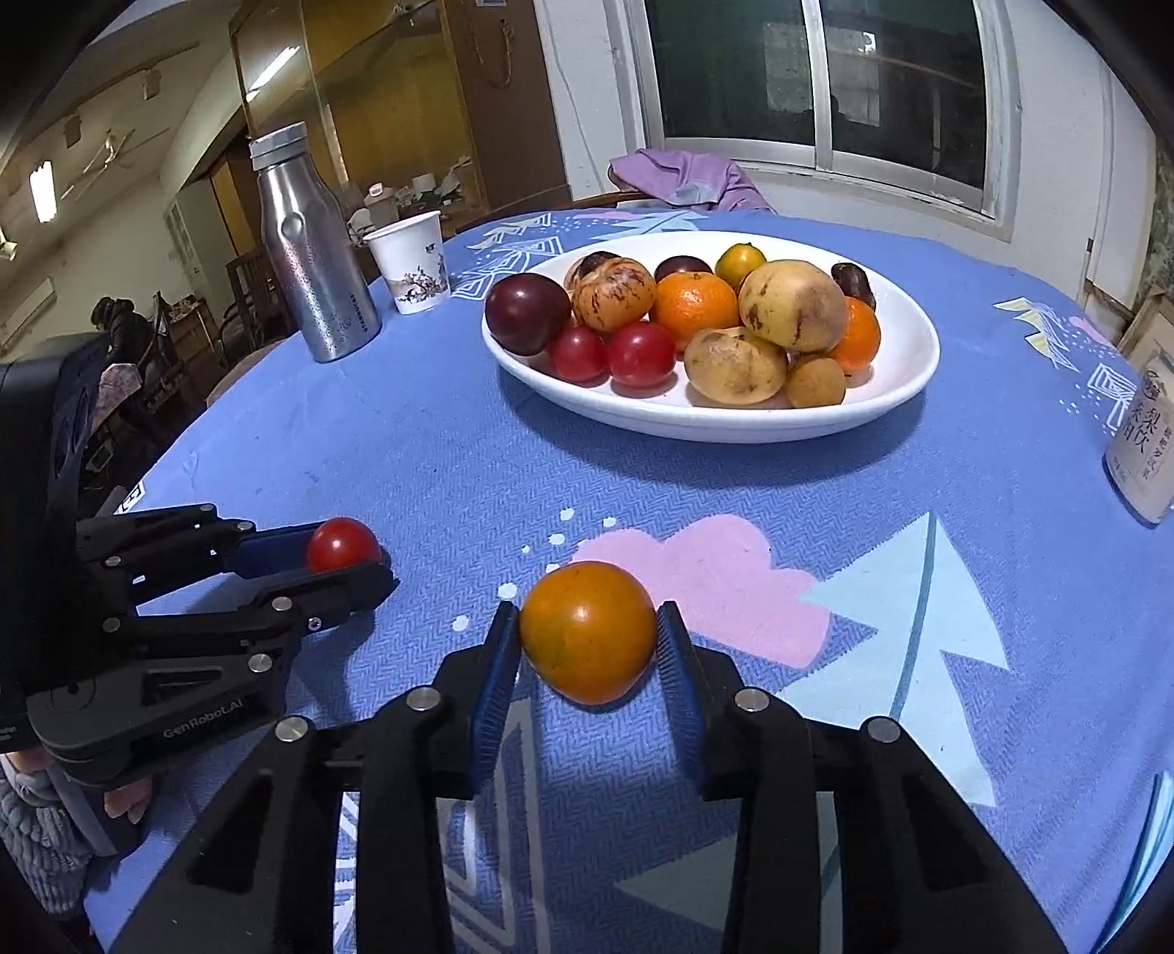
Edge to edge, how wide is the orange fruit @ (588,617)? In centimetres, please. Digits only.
3.7
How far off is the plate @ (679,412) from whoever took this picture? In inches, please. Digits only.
5.9
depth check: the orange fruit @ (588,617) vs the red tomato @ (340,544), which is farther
red tomato
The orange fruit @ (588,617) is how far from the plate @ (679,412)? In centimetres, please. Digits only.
7.7
